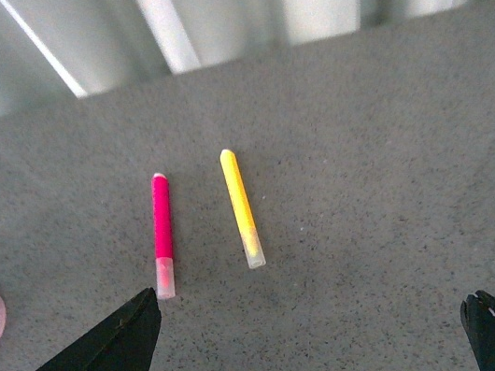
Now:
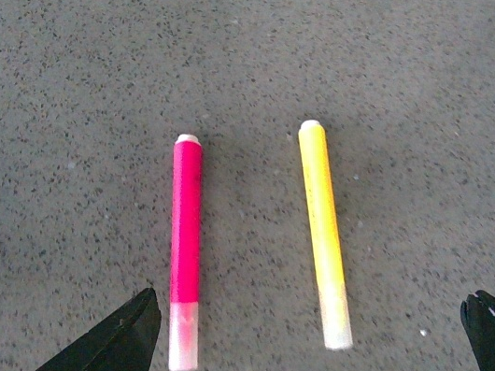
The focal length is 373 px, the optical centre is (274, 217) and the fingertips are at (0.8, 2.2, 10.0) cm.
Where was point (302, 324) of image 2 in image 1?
[236, 260]
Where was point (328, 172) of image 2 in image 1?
[238, 173]
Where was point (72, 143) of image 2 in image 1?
[98, 196]
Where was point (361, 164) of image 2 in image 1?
[260, 167]
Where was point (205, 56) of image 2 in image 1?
[166, 136]
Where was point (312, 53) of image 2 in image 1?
[225, 118]
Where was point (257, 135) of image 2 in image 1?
[198, 167]
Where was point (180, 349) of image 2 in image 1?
[162, 283]
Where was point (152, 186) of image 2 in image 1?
[142, 207]
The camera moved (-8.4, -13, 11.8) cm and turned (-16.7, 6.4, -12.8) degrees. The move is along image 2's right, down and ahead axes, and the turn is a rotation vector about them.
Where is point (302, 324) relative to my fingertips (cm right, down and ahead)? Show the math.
Match in image 1: (236, 260)
Lens distortion: small
With the camera's turn undone = (236, 260) rotated by (16.7, -6.4, 12.8) degrees = (196, 136)
Disparity in y = 136 − 324 = -188 px
Pixels from centre = 136 − 217 = -81 px
Depth = (focal length × move down − pixels from centre × move ahead) / disparity = (373 × (-13) − (-81) × 11.8) / (-188) = (-4849 − (-955.8)) / (-188) = -3893.2 / (-188) = 20.7 cm
Right of the camera = (x − centre x) × depth / focal length = (302 − 274) × 20.7 / 373 = 1.6 cm
Down from the camera = (y − centre y) × depth / focal length = (324 − 217) × 20.7 / 373 = 5.9 cm
Offset = (right, down, depth) − fingertips = (1.6, 5.9, 20.7) − (0.8, 2.2, 10.0) = (0.8, 3.7, 10.7) cm
Between the fingers? no
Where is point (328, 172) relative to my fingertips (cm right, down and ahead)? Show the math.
Match in image 1: (238, 173)
Lens distortion: small
With the camera's turn undone = (238, 173) rotated by (16.7, -6.4, 12.8) degrees = (215, 42)
Disparity in y = 42 − 172 = -130 px
Pixels from centre = 42 − 217 = -175 px
Depth = (focal length × move down − pixels from centre × move ahead) / disparity = (373 × (-13) − (-175) × 11.8) / (-130) = (-4849 − (-2065)) / (-130) = -2784 / (-130) = 21.4 cm
Right of the camera = (x − centre x) × depth / focal length = (328 − 274) × 21.4 / 373 = 3.1 cm
Down from the camera = (y − centre y) × depth / focal length = (172 − 217) × 21.4 / 373 = -2.6 cm
Offset = (right, down, depth) − fingertips = (3.1, -2.6, 21.4) − (0.8, 2.2, 10.0) = (2.3, -4.8, 11.4) cm
Between the fingers? no
